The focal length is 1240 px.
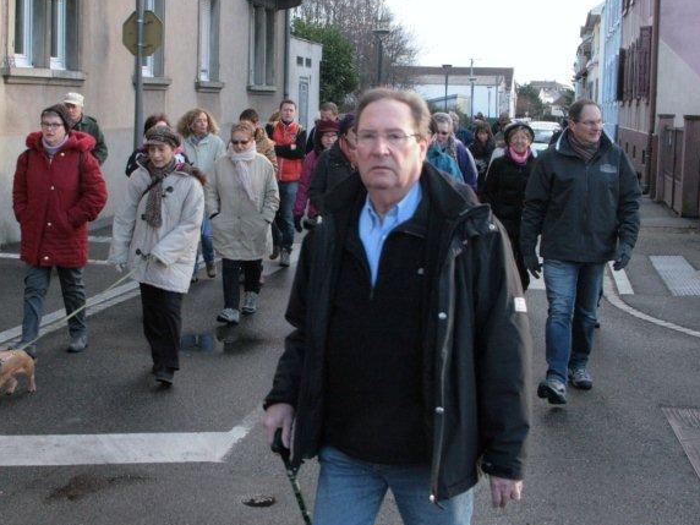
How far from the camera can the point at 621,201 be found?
8.12 metres

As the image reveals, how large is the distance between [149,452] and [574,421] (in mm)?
2546

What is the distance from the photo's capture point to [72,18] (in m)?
17.5

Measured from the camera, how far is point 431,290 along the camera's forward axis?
3337 mm

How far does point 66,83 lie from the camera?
55.8ft

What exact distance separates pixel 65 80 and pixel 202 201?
920 centimetres

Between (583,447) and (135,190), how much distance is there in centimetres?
353

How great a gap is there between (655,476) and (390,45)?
61705 millimetres

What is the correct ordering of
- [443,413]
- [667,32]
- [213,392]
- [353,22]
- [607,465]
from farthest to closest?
1. [353,22]
2. [667,32]
3. [213,392]
4. [607,465]
5. [443,413]

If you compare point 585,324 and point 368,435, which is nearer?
point 368,435

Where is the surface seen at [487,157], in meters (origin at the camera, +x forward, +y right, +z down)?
(22.96, 2.51, -1.93)

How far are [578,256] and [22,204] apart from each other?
3.92 meters

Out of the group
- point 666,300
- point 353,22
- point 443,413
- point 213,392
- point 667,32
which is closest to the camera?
point 443,413

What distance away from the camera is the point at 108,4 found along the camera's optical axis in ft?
61.0

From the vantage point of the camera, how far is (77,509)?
5549 mm

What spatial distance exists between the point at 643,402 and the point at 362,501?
16.2ft

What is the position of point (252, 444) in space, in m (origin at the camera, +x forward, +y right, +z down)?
(6.72, -0.53, 0.98)

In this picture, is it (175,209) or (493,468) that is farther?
(175,209)

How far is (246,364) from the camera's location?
8.98m

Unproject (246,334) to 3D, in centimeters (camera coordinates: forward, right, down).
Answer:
(1018, -85, 59)

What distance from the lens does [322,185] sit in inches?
402

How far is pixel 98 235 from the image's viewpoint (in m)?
17.2

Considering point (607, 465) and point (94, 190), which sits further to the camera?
point (94, 190)
